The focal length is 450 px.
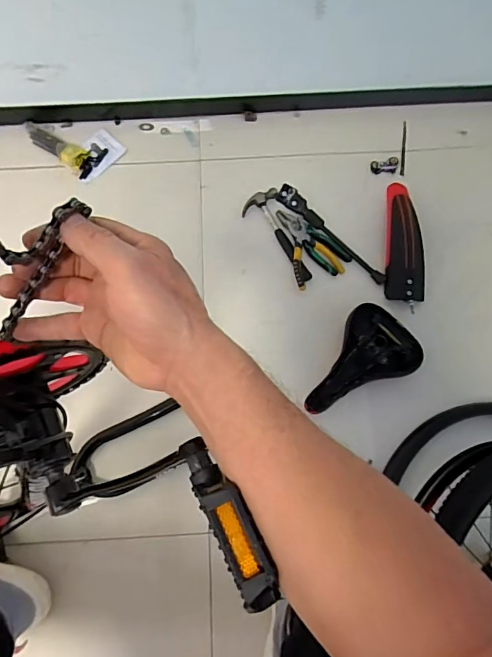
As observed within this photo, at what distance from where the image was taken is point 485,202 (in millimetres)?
1013

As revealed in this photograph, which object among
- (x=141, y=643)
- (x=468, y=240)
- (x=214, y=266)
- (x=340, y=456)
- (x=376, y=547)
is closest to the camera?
(x=376, y=547)

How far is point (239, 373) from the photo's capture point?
11.06 inches

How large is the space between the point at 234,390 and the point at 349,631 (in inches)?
5.69

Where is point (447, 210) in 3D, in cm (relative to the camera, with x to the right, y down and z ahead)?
(47.9, -28.0, 107.7)

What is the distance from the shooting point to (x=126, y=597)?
0.797 metres

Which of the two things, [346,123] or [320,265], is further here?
[346,123]

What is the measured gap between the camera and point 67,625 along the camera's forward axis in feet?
2.534

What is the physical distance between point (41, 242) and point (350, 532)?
0.255 m

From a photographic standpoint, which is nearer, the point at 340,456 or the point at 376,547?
the point at 376,547

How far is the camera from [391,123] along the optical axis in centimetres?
105.4

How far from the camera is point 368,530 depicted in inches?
9.54

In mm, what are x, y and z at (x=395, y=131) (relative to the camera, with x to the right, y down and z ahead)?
(344, -451, 1038)

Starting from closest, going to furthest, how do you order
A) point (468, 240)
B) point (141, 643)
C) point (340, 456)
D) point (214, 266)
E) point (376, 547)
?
point (376, 547)
point (340, 456)
point (141, 643)
point (214, 266)
point (468, 240)

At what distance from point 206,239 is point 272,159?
23.9cm

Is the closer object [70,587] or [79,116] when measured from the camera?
[70,587]

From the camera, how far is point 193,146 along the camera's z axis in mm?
1036

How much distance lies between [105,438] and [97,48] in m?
0.789

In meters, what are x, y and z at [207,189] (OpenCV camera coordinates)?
(-0.087, -0.310, 1.010)

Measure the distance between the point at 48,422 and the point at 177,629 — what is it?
0.582 metres

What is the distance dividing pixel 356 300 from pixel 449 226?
36.6 centimetres

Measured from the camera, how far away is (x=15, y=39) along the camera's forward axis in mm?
894

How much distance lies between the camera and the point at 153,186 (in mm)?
1032
